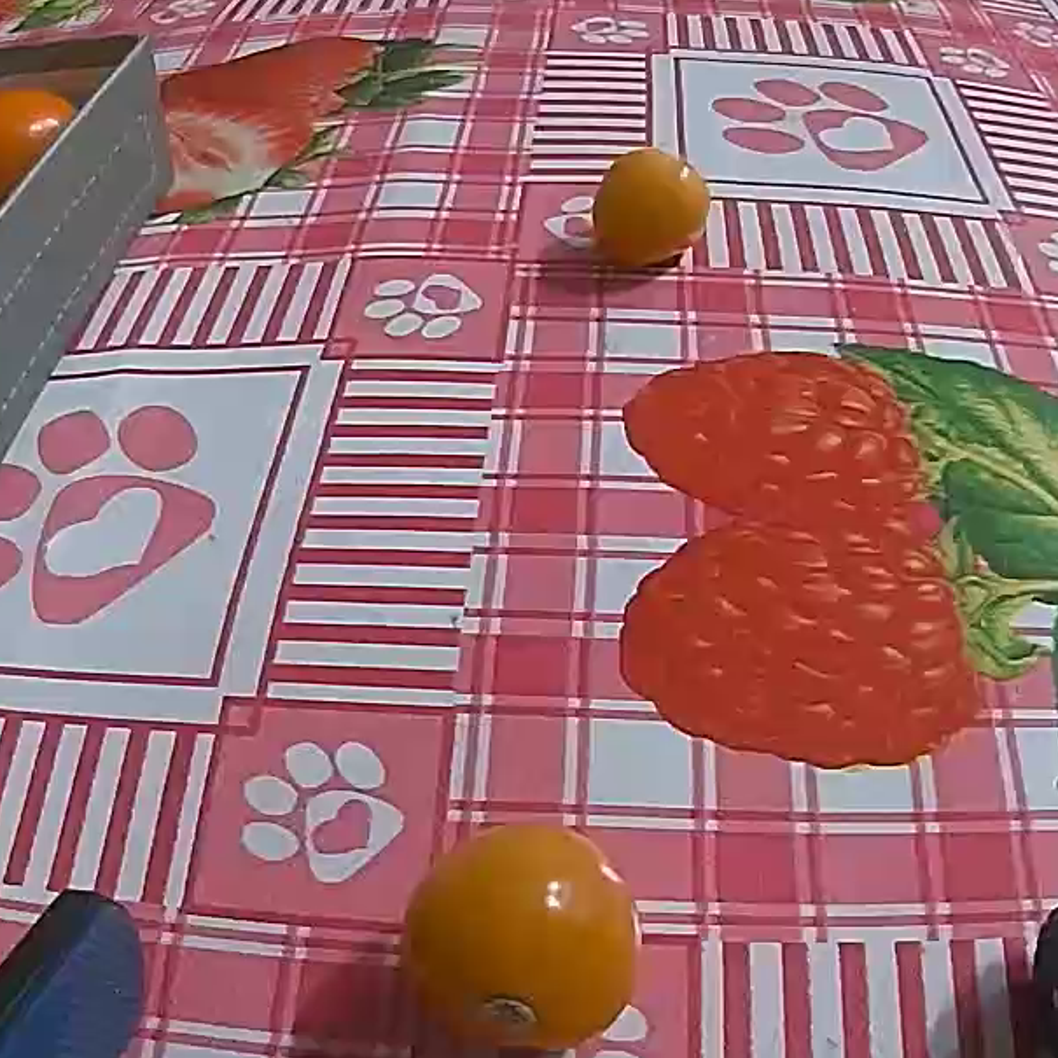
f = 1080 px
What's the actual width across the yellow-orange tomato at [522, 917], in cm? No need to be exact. About 2 centimeters, judging by the image.
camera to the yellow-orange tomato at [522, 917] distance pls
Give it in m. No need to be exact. About 0.10 meters from the camera.
